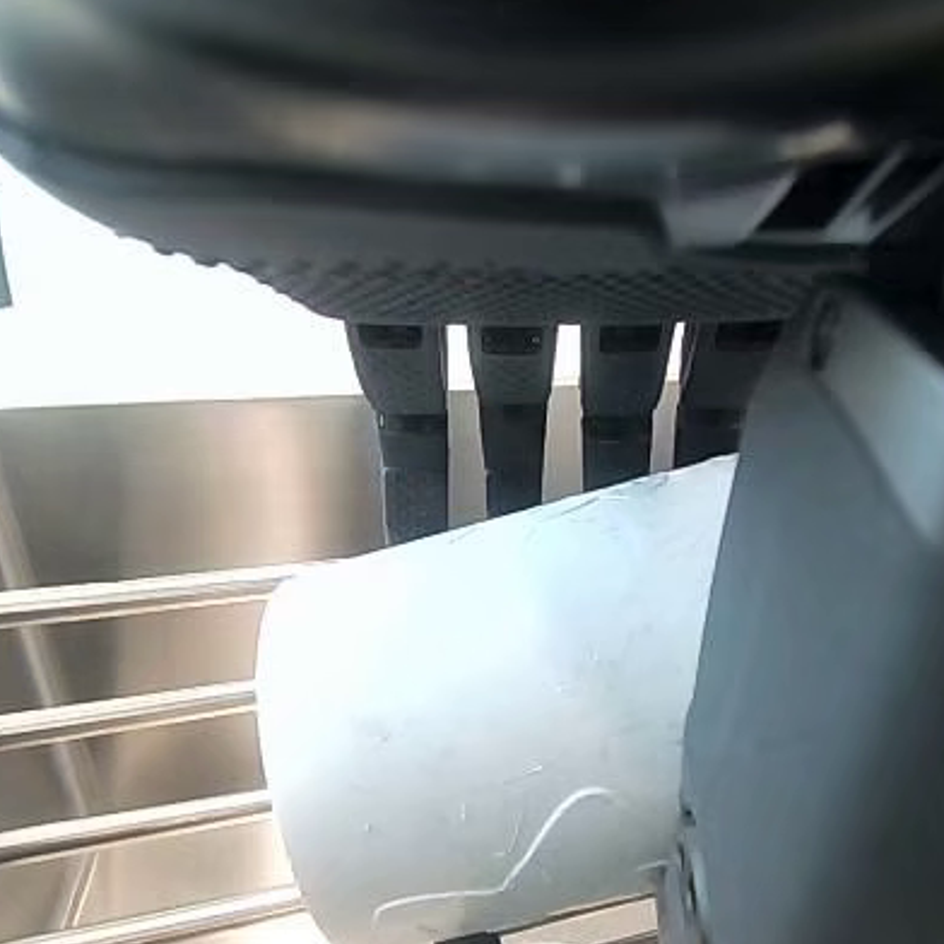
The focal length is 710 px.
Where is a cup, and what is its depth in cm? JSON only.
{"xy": [478, 747], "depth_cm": 8.8}
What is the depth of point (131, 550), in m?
0.317
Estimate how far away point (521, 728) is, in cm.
8.8
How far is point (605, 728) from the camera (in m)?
0.086
